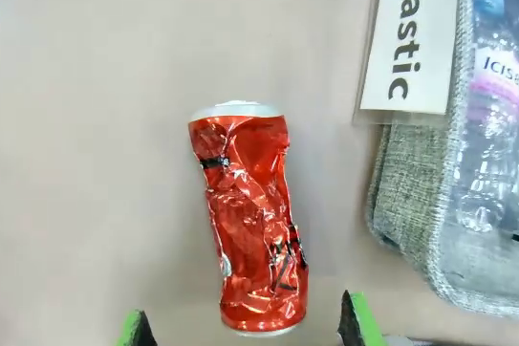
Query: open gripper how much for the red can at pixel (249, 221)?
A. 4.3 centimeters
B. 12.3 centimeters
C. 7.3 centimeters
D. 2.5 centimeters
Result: A
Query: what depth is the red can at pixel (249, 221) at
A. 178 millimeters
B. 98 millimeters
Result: A
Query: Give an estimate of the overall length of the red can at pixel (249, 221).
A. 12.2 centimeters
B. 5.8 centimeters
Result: A
